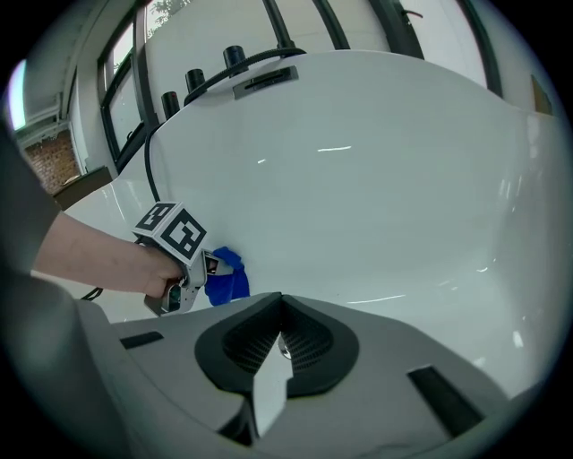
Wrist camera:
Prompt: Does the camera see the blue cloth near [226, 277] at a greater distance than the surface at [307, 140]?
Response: yes

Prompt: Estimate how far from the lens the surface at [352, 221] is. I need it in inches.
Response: The range from the camera to the surface at [352, 221] is 8.4 inches.

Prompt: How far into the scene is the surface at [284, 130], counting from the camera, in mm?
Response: The surface at [284, 130] has a depth from the camera of 182 millimetres.

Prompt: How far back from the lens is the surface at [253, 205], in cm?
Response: The camera is separated from the surface at [253, 205] by 23.9 centimetres.

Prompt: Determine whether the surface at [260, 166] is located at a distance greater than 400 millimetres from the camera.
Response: no

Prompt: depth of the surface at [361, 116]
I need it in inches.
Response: In this image, the depth of the surface at [361, 116] is roughly 5.9 inches.

